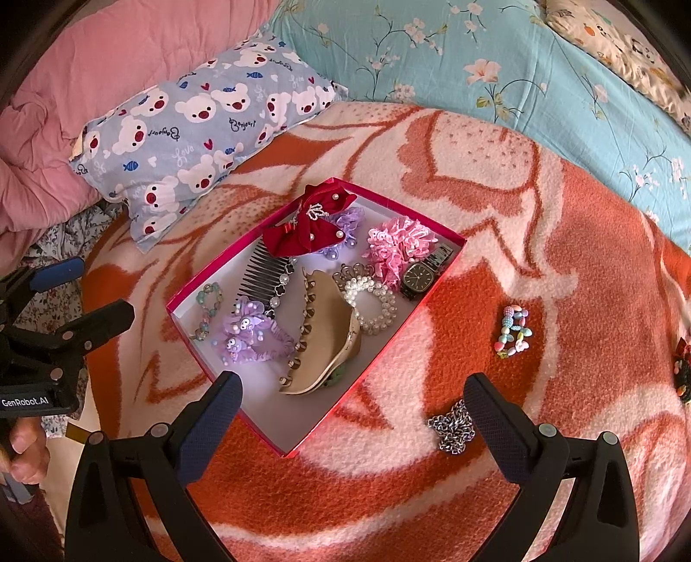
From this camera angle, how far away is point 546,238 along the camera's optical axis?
0.30 m

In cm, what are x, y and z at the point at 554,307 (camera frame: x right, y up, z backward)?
(24.6, -1.3, -25.3)

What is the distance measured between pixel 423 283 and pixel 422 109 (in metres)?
0.38

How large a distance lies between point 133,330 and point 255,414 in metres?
0.23

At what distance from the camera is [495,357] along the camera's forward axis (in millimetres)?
240

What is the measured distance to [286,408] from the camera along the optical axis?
21.0 cm

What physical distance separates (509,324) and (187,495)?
298 mm

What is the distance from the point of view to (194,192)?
0.39 m

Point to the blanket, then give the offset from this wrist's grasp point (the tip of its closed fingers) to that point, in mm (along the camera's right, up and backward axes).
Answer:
(562, 242), offset (308, 116, -164)

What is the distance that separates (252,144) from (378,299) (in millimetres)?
408

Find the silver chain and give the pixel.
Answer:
(451, 428)

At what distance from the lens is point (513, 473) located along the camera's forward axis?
2.29 inches

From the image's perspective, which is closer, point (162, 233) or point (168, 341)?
point (168, 341)

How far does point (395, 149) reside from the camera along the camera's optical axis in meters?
0.40

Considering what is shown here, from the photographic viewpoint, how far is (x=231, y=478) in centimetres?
17.7

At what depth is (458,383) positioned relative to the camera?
22.7 cm

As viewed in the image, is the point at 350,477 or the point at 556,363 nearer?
the point at 350,477

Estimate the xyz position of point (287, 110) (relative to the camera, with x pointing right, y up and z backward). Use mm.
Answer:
(-129, 382, -438)

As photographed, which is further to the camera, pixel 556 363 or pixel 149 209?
pixel 149 209
